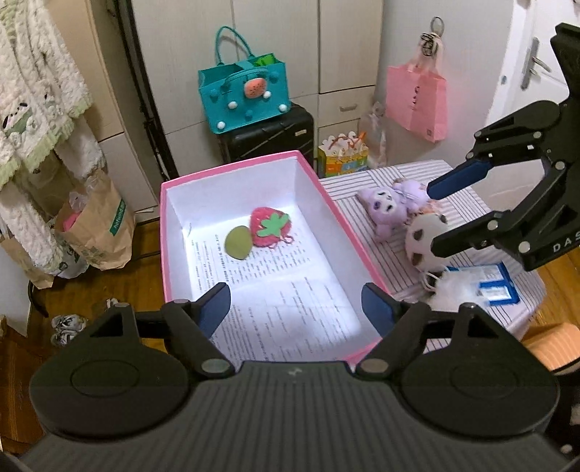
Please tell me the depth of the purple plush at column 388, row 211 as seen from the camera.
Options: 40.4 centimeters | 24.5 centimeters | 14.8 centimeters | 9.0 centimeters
40.4 centimeters
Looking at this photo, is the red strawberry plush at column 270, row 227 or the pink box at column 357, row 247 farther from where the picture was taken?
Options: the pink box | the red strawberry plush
the red strawberry plush
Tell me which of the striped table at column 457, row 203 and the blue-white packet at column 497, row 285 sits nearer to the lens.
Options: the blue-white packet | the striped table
the blue-white packet
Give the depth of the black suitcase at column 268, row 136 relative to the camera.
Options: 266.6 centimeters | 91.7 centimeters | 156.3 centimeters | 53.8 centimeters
91.7 centimeters
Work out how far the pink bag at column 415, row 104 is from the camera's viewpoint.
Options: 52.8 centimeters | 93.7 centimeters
93.7 centimeters
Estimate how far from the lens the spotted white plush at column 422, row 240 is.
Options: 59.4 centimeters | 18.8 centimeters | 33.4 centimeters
33.4 centimeters
